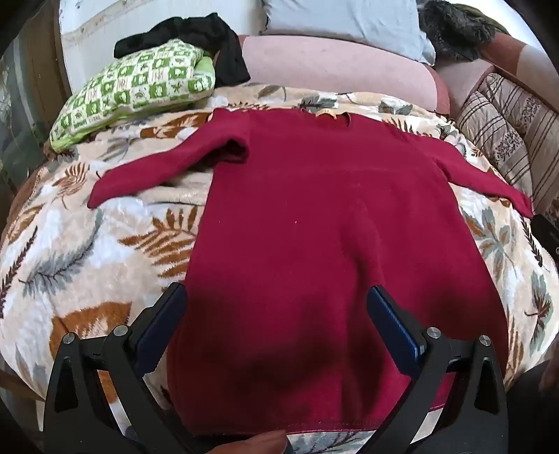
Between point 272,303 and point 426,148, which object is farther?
point 426,148

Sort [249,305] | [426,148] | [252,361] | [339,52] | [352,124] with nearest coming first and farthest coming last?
[252,361] → [249,305] → [426,148] → [352,124] → [339,52]

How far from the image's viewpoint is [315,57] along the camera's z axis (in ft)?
1.477

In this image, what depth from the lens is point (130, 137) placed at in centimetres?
35.6

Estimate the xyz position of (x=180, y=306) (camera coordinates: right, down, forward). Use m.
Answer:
(-0.049, 0.040, 0.097)

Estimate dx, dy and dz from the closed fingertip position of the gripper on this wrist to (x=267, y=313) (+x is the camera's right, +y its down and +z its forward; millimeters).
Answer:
(-7, 31, 29)

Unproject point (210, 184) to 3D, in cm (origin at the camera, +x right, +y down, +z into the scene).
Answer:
(-7.8, -5.2, 24.2)

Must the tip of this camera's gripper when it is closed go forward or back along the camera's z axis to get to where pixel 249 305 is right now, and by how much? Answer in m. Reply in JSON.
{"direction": "forward", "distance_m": 0.033}

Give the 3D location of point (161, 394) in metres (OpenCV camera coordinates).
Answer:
(-0.095, 0.137, 0.119)

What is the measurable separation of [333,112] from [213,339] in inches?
18.86

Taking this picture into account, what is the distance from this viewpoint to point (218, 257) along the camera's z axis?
0.188 meters

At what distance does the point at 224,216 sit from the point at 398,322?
0.604ft

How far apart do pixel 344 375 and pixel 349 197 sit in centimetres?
18.8

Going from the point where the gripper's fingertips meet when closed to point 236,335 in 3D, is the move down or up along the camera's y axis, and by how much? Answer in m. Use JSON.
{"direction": "down", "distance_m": 0.046}

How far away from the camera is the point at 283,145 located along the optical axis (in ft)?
1.022

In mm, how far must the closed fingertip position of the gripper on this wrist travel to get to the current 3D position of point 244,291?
52

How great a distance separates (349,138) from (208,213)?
27.7cm

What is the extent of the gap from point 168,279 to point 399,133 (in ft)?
1.529

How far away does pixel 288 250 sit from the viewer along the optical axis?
196 mm

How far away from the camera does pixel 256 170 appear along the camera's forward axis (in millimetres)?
268

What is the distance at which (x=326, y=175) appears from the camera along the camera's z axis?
0.867 ft

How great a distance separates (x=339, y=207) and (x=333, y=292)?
0.325ft

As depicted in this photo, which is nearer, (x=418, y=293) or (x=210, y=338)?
(x=210, y=338)

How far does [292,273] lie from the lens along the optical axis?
18.2 centimetres

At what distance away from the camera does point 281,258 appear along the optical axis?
191 mm

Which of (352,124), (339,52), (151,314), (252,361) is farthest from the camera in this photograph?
(339,52)

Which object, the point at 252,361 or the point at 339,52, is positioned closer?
the point at 252,361
